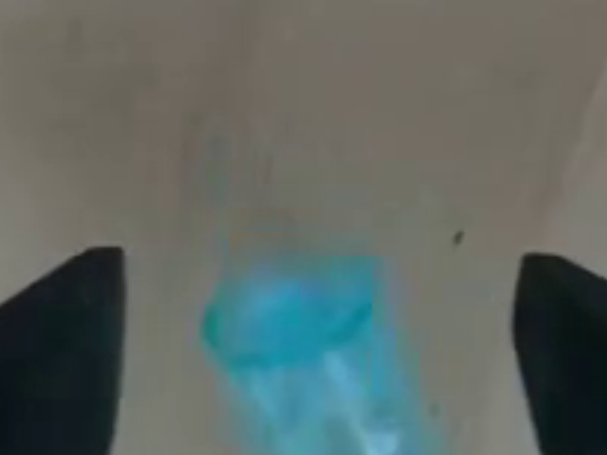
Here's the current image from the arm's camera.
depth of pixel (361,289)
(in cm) 14.1 centimeters.
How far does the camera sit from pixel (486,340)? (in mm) 146 millimeters.
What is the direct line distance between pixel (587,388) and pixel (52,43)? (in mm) 77 millimeters.
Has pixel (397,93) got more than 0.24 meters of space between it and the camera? Nope.
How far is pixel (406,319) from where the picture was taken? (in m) 0.144 meters.
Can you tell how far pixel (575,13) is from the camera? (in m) 0.129 meters.
